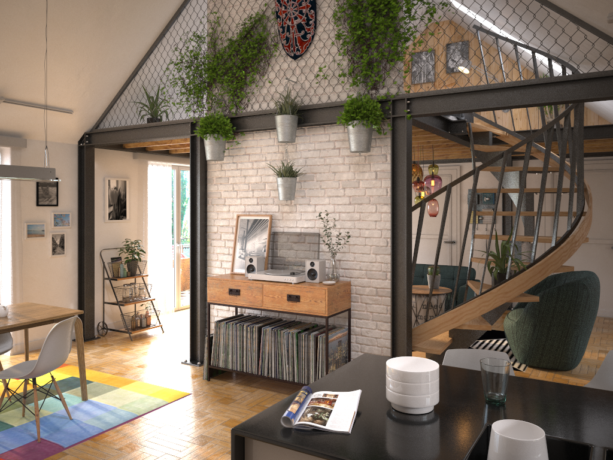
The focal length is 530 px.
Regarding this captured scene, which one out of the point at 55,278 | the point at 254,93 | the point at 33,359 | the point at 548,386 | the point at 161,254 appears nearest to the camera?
the point at 548,386

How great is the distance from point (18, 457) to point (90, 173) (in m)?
3.73

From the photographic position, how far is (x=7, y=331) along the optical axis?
3.98 meters

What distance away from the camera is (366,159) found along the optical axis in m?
4.58

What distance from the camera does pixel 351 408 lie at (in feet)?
5.81

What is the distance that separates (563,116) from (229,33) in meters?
3.22

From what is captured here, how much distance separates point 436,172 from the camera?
21.7 ft

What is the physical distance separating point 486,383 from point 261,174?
3.58 metres

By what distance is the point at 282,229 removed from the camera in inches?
198

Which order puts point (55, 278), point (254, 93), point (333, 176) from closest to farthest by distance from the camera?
point (333, 176), point (254, 93), point (55, 278)

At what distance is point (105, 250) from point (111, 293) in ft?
1.89

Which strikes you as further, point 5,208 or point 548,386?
point 5,208

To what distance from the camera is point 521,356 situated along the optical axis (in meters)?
5.33

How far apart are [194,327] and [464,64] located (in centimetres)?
572

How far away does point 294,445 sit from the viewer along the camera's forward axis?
154 centimetres

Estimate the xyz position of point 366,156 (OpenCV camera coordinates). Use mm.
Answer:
(515, -439, 4587)

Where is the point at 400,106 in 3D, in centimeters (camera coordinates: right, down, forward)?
(77, -83, 438)

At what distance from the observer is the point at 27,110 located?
561cm

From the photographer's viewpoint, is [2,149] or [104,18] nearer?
[104,18]

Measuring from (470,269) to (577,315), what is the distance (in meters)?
1.06

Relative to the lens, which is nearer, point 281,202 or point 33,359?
point 281,202

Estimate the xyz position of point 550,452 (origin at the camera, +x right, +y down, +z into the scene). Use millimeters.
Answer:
(732, 735, 1593)

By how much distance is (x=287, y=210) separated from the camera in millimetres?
5001
